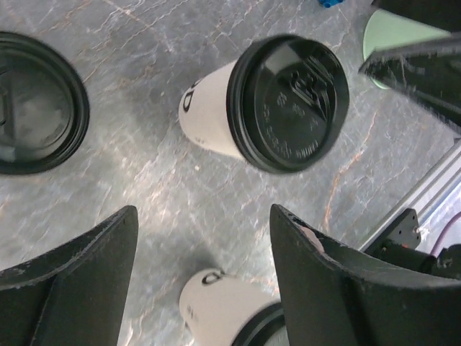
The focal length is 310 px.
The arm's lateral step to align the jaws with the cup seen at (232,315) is 2 centimeters to the right.
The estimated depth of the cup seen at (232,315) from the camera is 23 centimeters.
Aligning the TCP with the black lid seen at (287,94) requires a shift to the right.
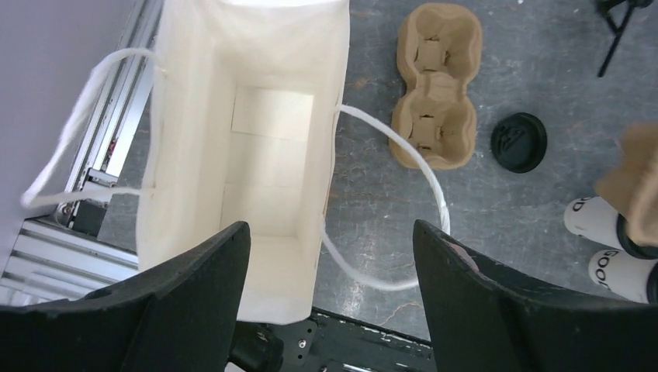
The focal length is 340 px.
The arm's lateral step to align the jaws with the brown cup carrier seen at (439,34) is 15 centimeters to the right.
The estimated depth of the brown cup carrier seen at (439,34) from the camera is 46 centimeters.
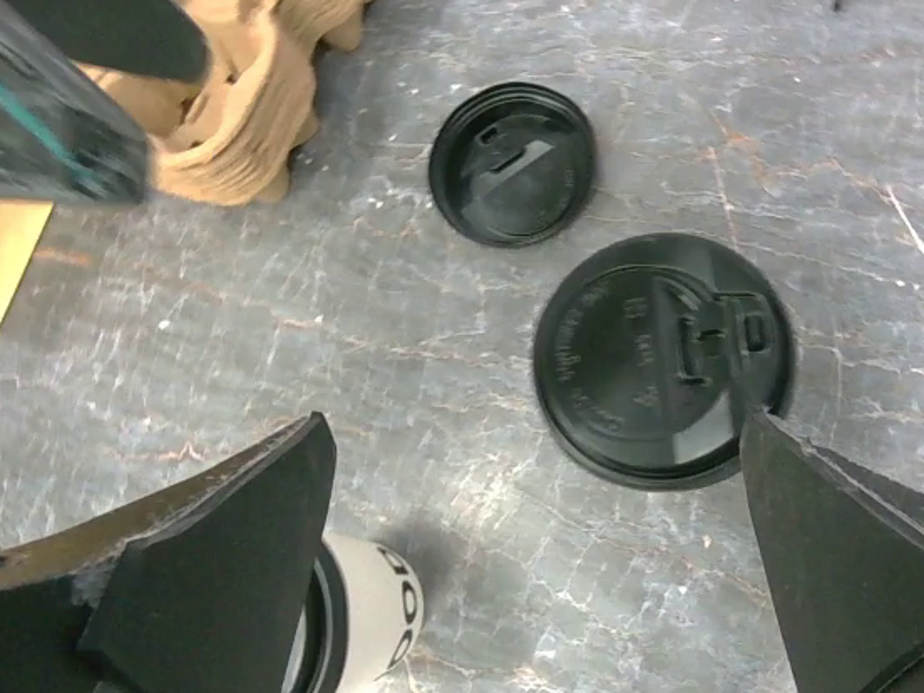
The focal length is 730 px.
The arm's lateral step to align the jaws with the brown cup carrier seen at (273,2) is 14 centimeters to the left.
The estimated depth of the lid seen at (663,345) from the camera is 24 centimeters.
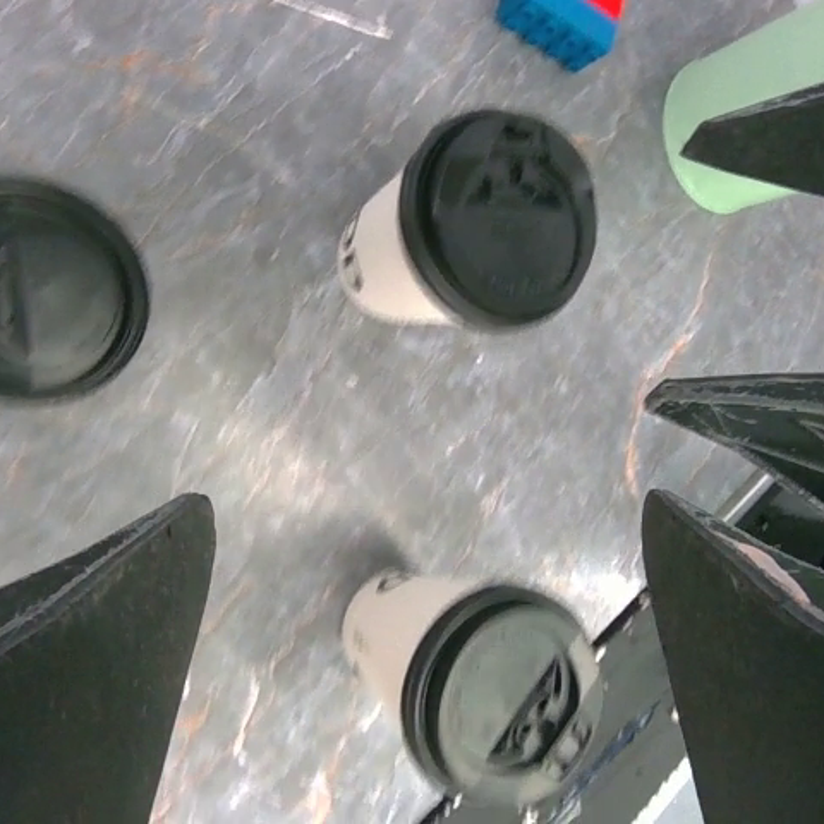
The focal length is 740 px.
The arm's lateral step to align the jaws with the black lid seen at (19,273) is 17 centimeters to the left.
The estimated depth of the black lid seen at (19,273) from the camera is 31 centimeters.
